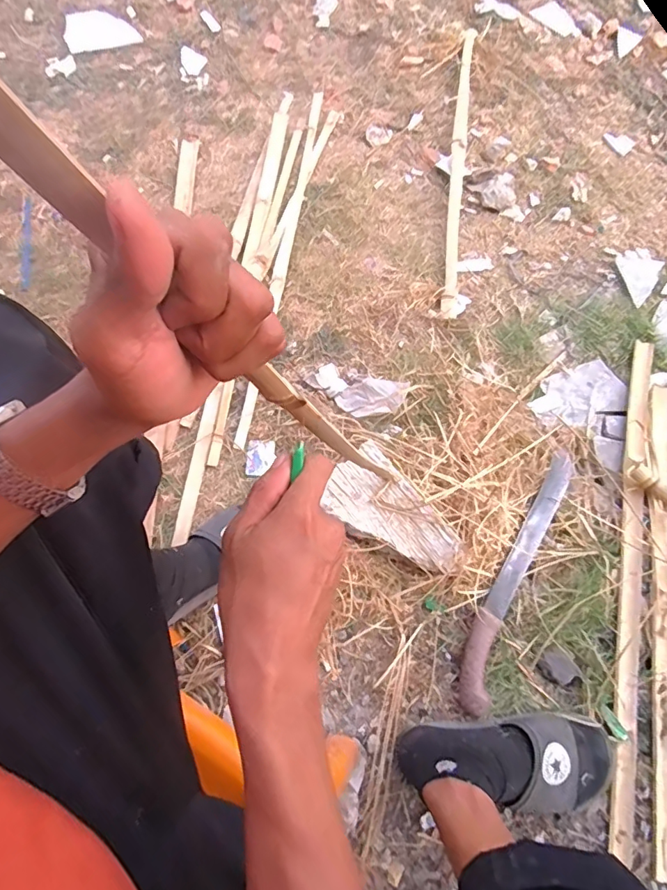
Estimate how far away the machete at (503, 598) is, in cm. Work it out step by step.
Endpoints: (556, 452), (465, 712)
Physical size ≈ 39.7 cm
Apparent size = √((556 - 465)² + (712 - 452)²) = 275 px
Focal length ≈ 480 px
Distance from the camera = focal length × physical size / apparent size = 480 × 39.7 / 275 = 69.3 cm
